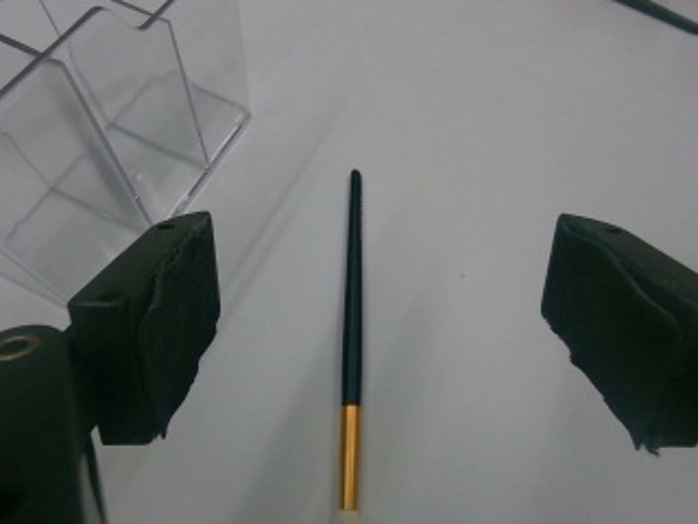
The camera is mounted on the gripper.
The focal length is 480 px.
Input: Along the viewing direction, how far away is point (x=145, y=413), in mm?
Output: Around 74mm.
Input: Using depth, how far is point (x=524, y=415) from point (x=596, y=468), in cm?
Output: Around 3.2cm.
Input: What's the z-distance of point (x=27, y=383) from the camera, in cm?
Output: Around 6.2cm.
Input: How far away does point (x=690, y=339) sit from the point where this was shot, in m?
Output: Around 0.069m.
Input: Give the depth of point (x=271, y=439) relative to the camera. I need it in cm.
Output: Around 17.5cm.
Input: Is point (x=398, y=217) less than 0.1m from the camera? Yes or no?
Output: No.
